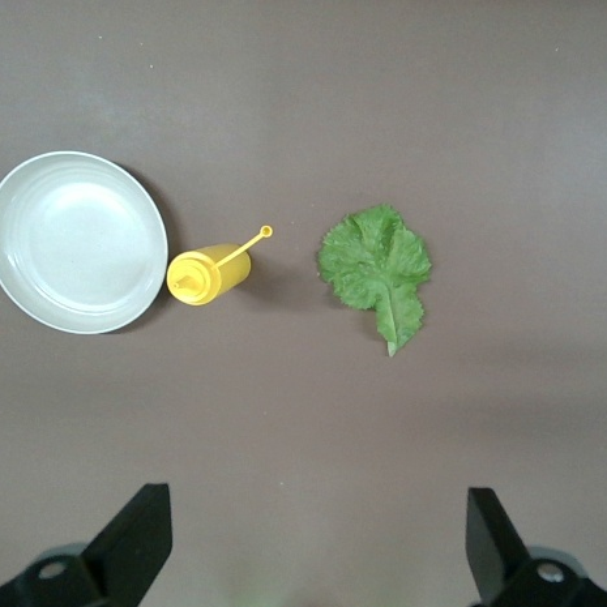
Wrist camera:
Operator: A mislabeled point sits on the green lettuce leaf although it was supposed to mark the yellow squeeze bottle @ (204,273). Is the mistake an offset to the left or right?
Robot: right
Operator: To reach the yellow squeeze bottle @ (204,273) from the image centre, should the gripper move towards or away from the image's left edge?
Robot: towards
